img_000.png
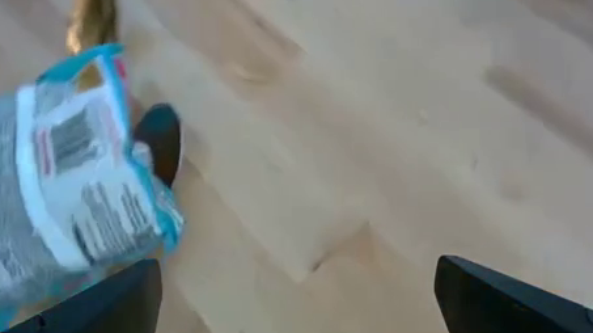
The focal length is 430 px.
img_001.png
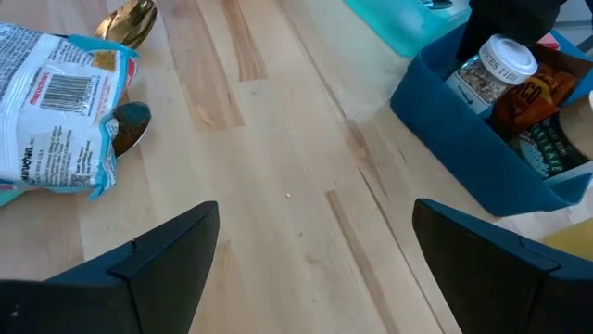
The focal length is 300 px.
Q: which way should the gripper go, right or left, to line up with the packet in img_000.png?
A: Left.
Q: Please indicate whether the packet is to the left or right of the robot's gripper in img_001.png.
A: Left.
